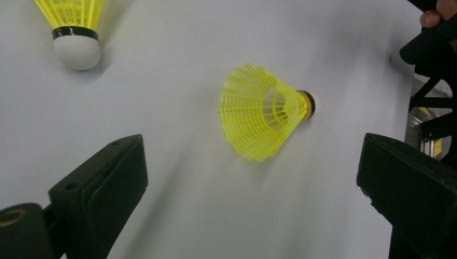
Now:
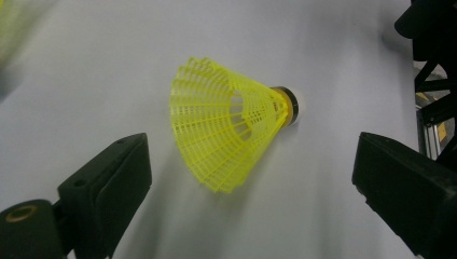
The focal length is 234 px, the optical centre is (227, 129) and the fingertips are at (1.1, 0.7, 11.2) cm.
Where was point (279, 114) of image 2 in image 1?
[301, 112]
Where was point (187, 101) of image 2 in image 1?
[233, 93]
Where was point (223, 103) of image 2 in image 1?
[259, 97]
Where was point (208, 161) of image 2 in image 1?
[243, 139]
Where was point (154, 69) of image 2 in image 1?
[208, 64]
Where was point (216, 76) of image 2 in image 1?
[259, 77]
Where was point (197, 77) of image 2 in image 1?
[246, 76]
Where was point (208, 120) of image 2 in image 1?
[246, 108]
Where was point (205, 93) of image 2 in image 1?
[248, 88]
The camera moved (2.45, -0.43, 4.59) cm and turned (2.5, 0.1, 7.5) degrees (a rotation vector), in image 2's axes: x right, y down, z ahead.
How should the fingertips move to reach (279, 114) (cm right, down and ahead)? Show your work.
Same point in image 1: (301, 112)
Lens distortion: small
Without the rotation = (301, 112) rotated by (-2.5, -0.1, -7.5) degrees = (298, 113)
Shift in x = 298 − 279 = 19 px
Pixels from centre = 298 − 227 = 71 px
Depth = (focal length × move right − pixels from centre × move ahead) ÷ shift = (234 × 2.45 − 71 × 4.59) ÷ 19 = (573.3 − 325.89) ÷ 19 = 247.41 ÷ 19 = 13.0 cm
Right of the camera = (x − centre x) × depth ÷ focal length = (279 − 227) × 13.0 ÷ 234 = 2.9 cm
Down from the camera = (y − centre y) × depth ÷ focal length = (114 − 129) × 13.0 ÷ 234 = -0.8 cm
From the fingertips = (right, down, depth) − fingertips = (2.9, -0.8, 13.0) − (1.1, 0.7, 11.2) = (1.8, -1.5, 1.8) cm
Is that point where the fingertips would close? no
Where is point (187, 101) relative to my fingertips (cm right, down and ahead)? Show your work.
Same point in image 1: (233, 93)
Lens distortion: small
Without the rotation = (233, 93) rotated by (-2.5, -0.1, -7.5) degrees = (229, 103)
Shift in x = 229 − 187 = 42 px
Pixels from centre = 229 − 227 = 2 px
Depth = (focal length × move right − pixels from centre × move ahead) ÷ shift = (234 × 2.45 − 2 × 4.59) ÷ 42 = (573.3 − 9.18) ÷ 42 = 564.12 ÷ 42 = 13.4 cm
Right of the camera = (x − centre x) × depth ÷ focal length = (187 − 227) × 13.4 ÷ 234 = -2.3 cm
Down from the camera = (y − centre y) × depth ÷ focal length = (101 − 129) × 13.4 ÷ 234 = -1.6 cm
From the fingertips = (right, down, depth) − fingertips = (-2.3, -1.6, 13.4) − (1.1, 0.7, 11.2) = (-3.4, -2.3, 2.2) cm
Is that point where the fingertips would close? no
